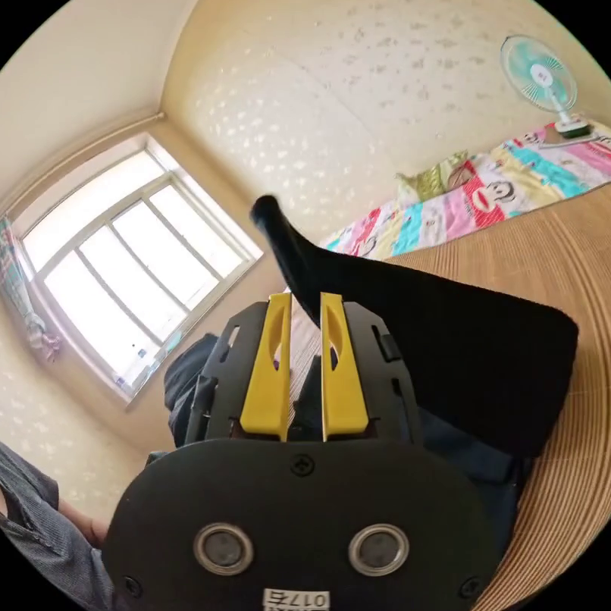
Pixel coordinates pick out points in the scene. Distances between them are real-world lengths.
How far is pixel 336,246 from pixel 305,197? I get 60 centimeters.
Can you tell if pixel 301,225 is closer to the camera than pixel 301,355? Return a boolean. False
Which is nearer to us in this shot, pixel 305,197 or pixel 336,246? Should be pixel 336,246.
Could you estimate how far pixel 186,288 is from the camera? About 174 centimeters from the camera.
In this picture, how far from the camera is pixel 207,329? Somewhere near 166 centimeters.
